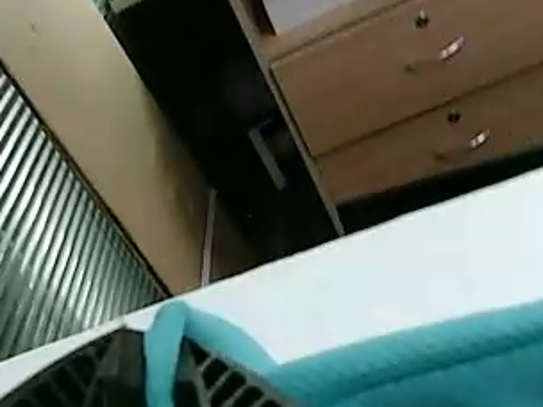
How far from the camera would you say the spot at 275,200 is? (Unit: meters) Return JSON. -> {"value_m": 2.106}
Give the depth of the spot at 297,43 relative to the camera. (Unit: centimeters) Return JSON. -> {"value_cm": 155.2}
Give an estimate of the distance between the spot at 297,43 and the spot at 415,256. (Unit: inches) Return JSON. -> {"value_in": 39.4}
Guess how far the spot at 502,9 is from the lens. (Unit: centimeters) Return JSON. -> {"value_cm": 146.4}
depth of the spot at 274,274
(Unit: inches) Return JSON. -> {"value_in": 26.2}
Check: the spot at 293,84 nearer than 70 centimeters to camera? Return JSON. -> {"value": false}
